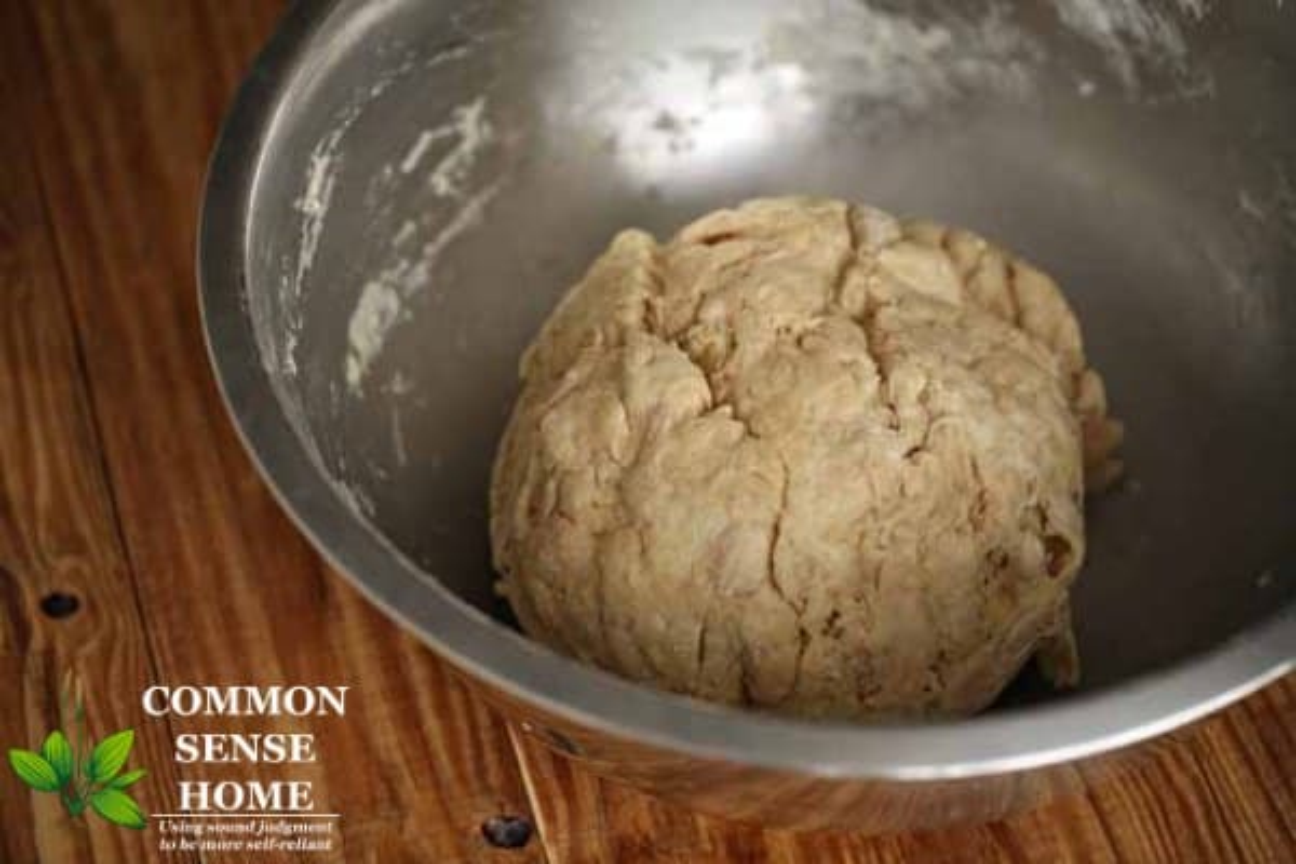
Operator: Which is nearer to us in this shot, pixel <1083, 217> or the floury dough at <806, 463>? Return JSON.
Robot: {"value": "floury dough at <806, 463>"}
Operator: Camera distance of pixel <217, 271> in metres? Return JSON.
Robot: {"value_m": 0.602}
Operator: What's the depth to pixel <508, 677> in metres? Return JSON.
Robot: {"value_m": 0.543}
Operator: Next, the distance between the floury dough at <806, 463> and pixel <1083, 217>. Measure in metres. Return JSON.
Robot: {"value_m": 0.153}
Operator: Say whether pixel <843, 560> is located less than 0.86 m from the camera that shot this. Return JSON.
Robot: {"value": true}
Operator: Can you measure pixel <217, 271> to pixel <508, 677> in metres? Return JSON.
Robot: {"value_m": 0.129}
